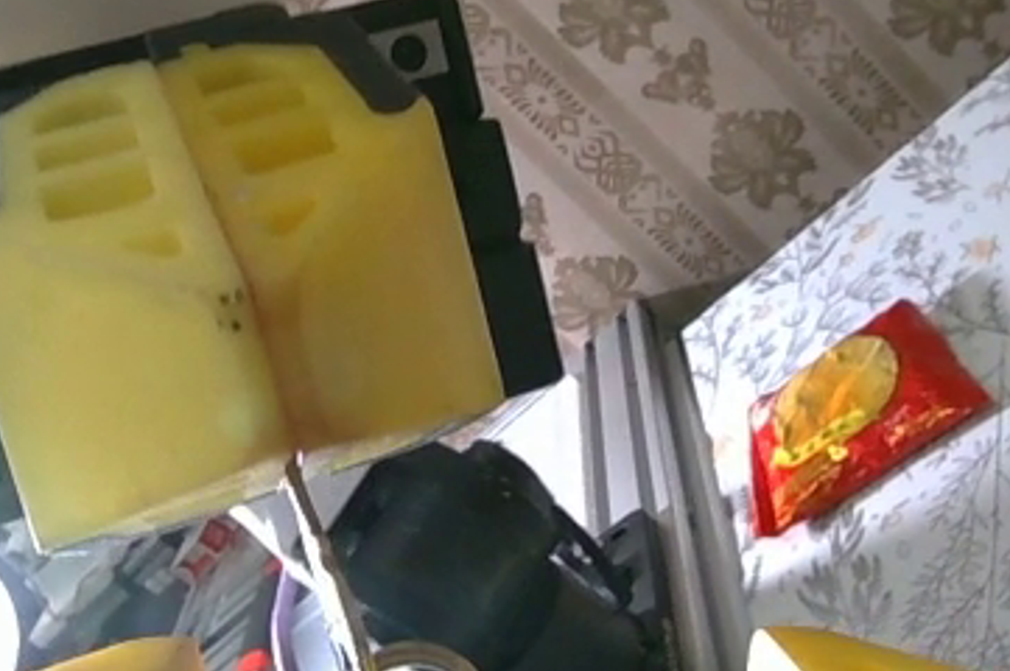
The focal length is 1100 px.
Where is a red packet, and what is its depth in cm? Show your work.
Location: (888, 392)
Endpoints: (752, 477), (950, 350)
Span in pixels = sqrt((950 - 752)^2 + (477 - 350)^2) = 235 px
Actual span ≈ 9.9 cm
Distance = focal length * actual span / span in pixels = 1100 * 9.9 / 235 = 46.3 cm
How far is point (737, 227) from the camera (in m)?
0.71
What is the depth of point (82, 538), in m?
0.10
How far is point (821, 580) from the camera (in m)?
0.42
